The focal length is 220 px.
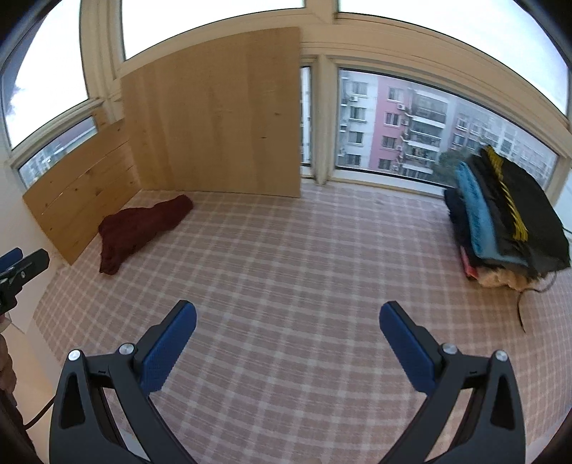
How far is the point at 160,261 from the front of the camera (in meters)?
0.413

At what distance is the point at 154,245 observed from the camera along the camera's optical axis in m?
0.448

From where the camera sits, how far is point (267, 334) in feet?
1.003

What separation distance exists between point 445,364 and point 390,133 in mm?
614

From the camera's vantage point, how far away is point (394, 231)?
0.438m

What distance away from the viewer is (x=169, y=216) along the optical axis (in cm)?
48.5

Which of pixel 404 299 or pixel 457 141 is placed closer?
pixel 404 299

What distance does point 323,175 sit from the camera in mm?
573

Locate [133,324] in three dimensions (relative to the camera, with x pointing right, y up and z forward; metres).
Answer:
(-0.277, -0.156, 0.310)

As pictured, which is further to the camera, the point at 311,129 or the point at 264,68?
the point at 311,129

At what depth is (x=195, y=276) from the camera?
385 millimetres

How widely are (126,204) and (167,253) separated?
0.342 m

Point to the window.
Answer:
(429, 121)

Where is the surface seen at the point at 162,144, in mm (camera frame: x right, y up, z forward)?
(-351, 269, 516)

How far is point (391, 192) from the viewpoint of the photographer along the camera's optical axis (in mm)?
543

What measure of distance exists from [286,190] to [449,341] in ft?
1.579

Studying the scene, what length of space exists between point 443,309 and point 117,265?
67.4 cm

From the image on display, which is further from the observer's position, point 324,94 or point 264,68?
point 324,94
